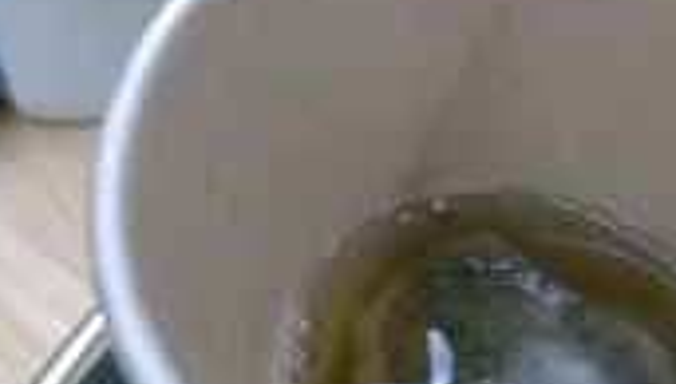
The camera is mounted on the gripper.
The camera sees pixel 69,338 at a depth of 317 mm.
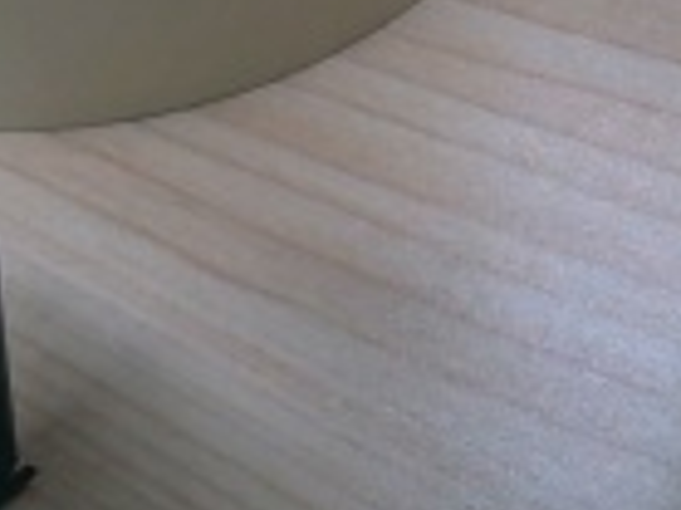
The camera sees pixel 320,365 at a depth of 107 mm.
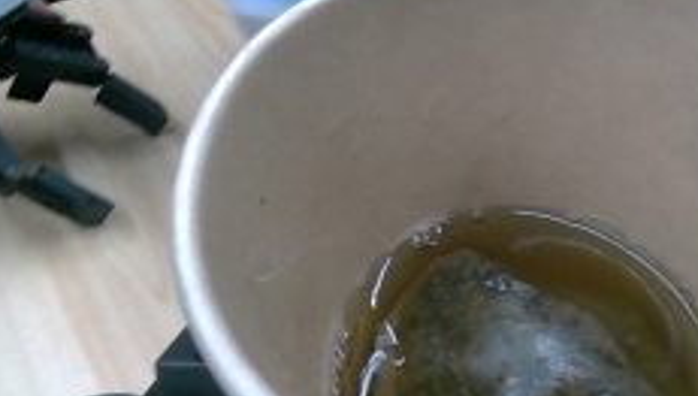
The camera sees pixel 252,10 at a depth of 328 mm.
